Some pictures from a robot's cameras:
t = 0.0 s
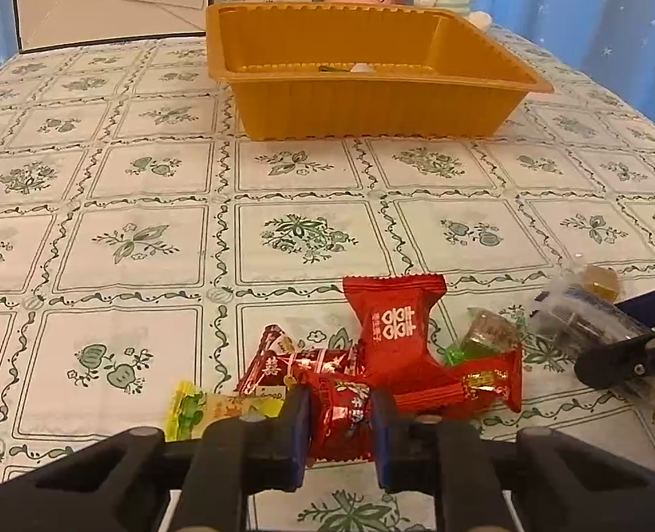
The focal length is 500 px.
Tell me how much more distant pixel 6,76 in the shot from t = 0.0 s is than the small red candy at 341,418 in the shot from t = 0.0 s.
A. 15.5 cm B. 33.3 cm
B. 33.3 cm
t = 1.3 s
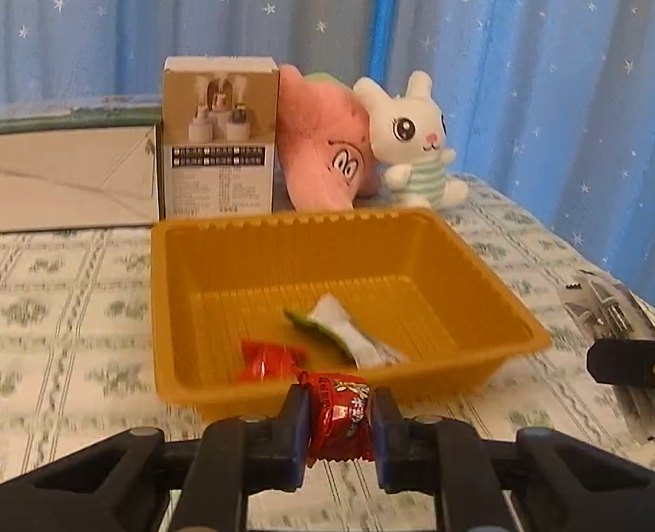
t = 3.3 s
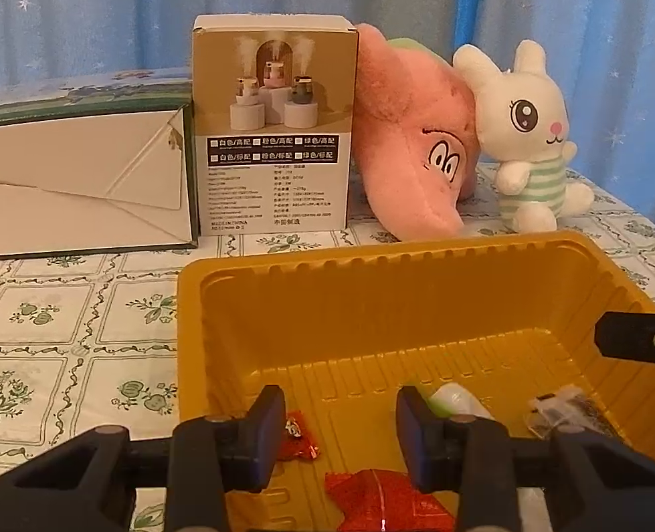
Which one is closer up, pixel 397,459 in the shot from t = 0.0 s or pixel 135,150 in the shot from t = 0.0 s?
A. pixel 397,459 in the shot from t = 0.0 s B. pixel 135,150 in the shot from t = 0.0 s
A. pixel 397,459 in the shot from t = 0.0 s
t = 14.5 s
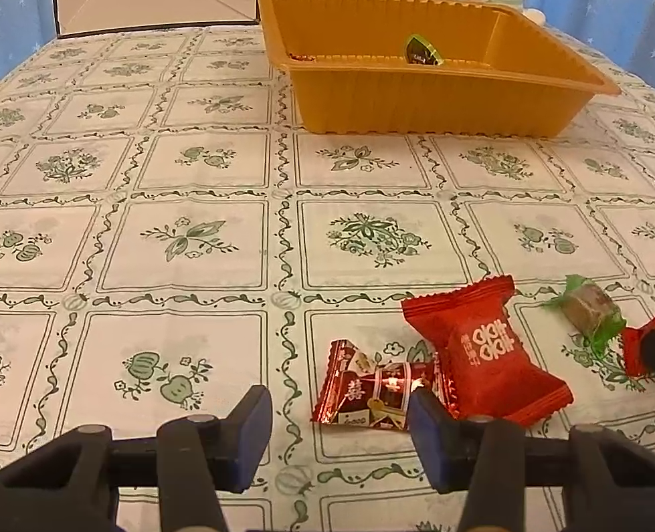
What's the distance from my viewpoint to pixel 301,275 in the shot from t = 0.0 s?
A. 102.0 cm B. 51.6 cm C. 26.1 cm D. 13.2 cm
C. 26.1 cm
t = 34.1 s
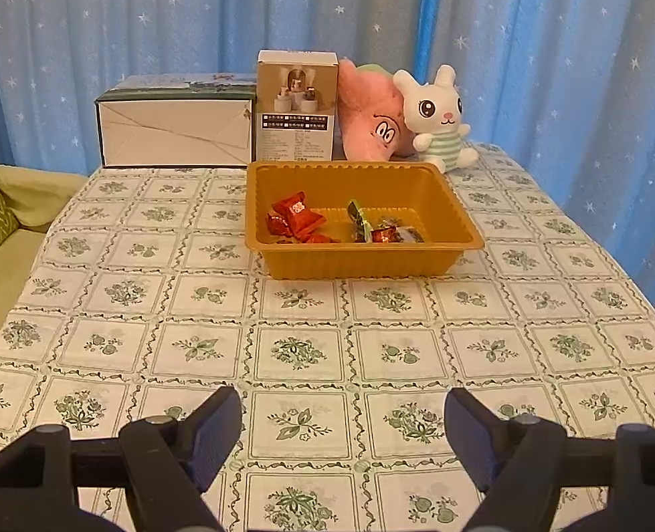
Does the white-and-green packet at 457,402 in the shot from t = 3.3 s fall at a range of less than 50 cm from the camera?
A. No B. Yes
B. Yes
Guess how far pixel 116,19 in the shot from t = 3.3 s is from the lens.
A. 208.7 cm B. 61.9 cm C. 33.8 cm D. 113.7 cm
B. 61.9 cm
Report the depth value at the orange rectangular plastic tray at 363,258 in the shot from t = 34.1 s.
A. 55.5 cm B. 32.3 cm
A. 55.5 cm
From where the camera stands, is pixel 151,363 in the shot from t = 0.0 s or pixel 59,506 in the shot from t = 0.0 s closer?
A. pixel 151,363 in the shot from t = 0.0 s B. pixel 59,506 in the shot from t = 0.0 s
B. pixel 59,506 in the shot from t = 0.0 s
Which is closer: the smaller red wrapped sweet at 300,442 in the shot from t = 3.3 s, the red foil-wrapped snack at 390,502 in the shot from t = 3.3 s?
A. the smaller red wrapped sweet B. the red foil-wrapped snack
B. the red foil-wrapped snack
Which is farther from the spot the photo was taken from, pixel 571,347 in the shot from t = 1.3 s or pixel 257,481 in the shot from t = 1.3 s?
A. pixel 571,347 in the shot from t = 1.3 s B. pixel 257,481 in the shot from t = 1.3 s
A. pixel 571,347 in the shot from t = 1.3 s
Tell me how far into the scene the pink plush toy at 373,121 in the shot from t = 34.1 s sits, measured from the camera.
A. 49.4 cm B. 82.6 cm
B. 82.6 cm
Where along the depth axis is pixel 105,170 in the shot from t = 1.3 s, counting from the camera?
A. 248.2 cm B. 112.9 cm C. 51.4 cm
C. 51.4 cm
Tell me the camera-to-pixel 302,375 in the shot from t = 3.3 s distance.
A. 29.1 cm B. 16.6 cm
A. 29.1 cm
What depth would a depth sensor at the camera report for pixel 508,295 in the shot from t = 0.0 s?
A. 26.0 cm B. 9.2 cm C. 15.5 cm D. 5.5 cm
A. 26.0 cm
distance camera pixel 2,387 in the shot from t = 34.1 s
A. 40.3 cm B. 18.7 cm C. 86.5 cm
A. 40.3 cm
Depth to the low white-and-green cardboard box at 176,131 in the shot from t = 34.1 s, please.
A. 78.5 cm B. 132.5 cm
A. 78.5 cm
